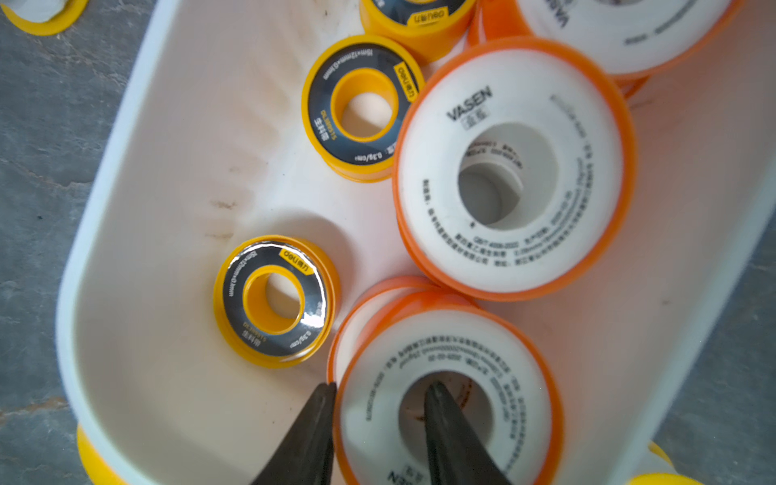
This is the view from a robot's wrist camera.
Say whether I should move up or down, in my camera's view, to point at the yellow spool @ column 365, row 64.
In this camera frame, the fingers aim at the yellow spool @ column 365, row 64 once they move up.
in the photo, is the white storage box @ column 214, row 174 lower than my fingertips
No.
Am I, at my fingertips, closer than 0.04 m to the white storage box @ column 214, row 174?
No
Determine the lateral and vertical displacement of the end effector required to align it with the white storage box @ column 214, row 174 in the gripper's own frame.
The sideways and vertical offset from the gripper's axis to the white storage box @ column 214, row 174 is 0.067 m left and 0.062 m up.
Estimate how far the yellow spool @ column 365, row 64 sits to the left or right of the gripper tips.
Lining my fingers up with the yellow spool @ column 365, row 64 takes a sideways move of 0.007 m left.
